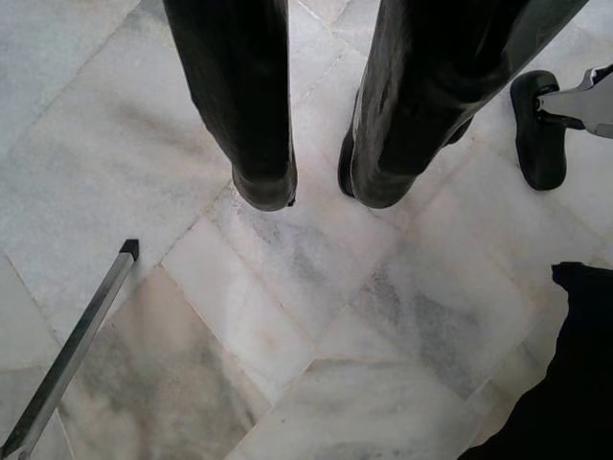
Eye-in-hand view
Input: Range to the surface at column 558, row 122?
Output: About 54.9 centimetres.
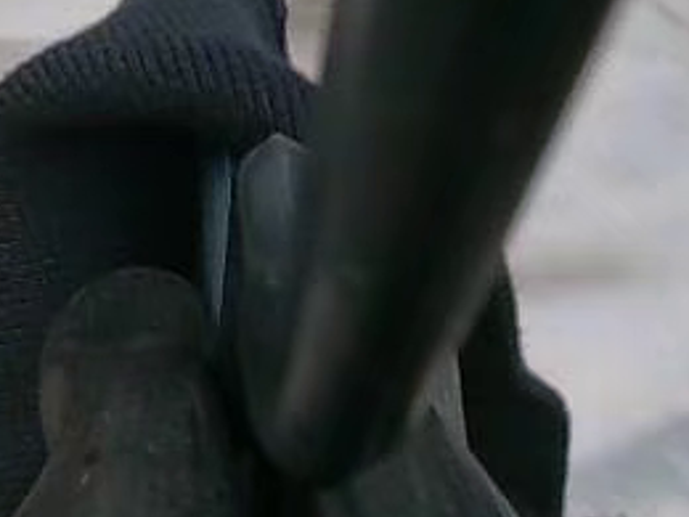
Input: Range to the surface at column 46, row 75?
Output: About 11.0 centimetres.
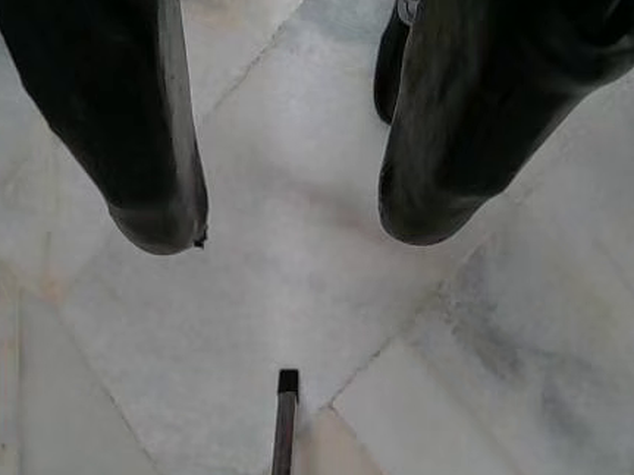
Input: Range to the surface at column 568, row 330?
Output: About 63.0 centimetres.
